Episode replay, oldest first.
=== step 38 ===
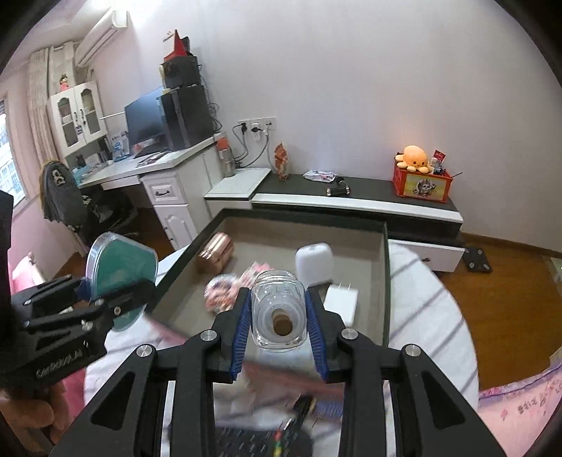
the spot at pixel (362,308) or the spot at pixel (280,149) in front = the spot at pixel (362,308)
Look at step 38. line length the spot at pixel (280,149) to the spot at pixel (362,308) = 116.0 cm
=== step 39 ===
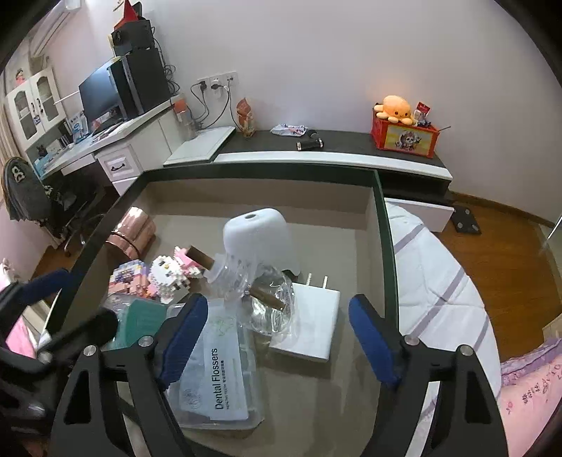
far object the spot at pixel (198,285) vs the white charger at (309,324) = the spot at pixel (198,285)
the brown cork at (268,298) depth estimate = 13.5 cm
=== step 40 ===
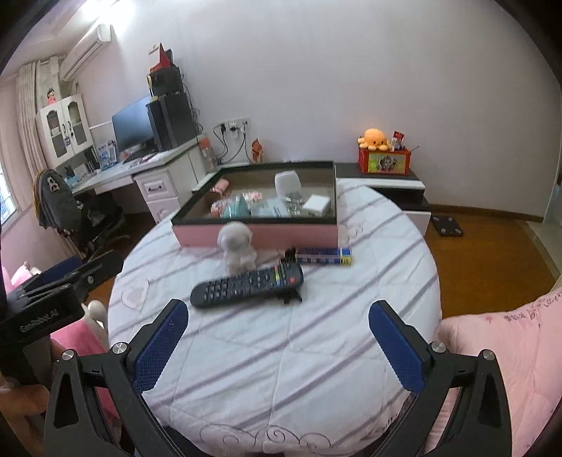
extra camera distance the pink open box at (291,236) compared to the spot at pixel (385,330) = 22.6 cm
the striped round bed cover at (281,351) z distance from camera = 20.7 cm
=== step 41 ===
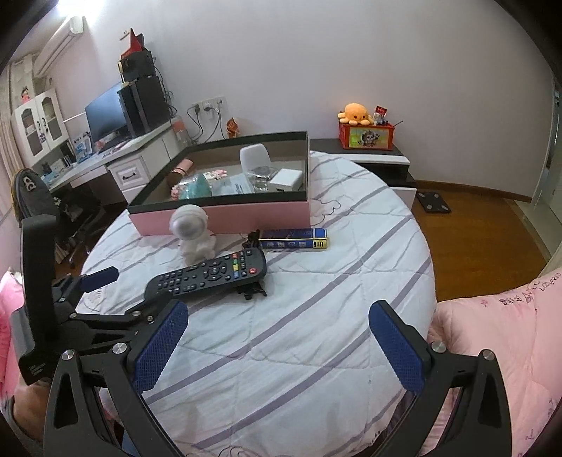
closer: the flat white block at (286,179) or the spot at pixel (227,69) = the flat white block at (286,179)
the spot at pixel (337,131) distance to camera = 131.2 cm
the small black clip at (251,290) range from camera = 21.7 cm
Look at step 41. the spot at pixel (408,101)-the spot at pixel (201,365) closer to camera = the spot at pixel (201,365)
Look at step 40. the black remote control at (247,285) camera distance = 26.7 cm
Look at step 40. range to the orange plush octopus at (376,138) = 109.7 cm
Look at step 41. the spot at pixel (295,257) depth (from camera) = 24.3 cm
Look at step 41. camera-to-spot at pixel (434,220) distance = 120.8 cm
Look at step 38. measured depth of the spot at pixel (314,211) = 108.2 cm
